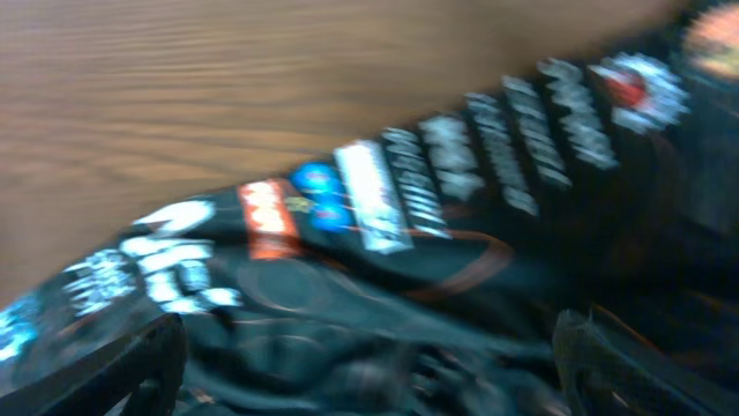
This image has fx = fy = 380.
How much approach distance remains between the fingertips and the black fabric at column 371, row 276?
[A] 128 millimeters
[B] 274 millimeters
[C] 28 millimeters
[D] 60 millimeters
A
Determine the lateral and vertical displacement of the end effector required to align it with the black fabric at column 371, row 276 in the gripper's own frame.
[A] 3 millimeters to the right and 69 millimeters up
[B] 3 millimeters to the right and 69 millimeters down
B
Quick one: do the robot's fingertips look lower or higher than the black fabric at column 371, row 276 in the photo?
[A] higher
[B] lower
B
